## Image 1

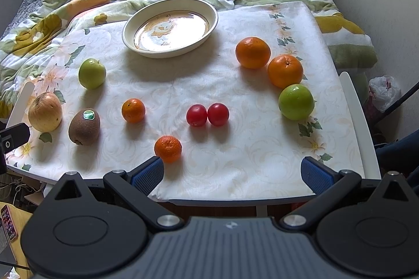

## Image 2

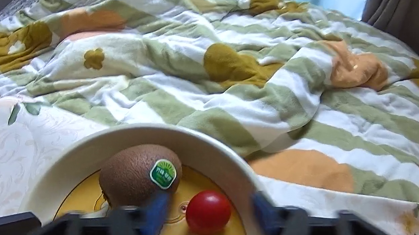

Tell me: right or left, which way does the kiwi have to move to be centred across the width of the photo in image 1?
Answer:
right
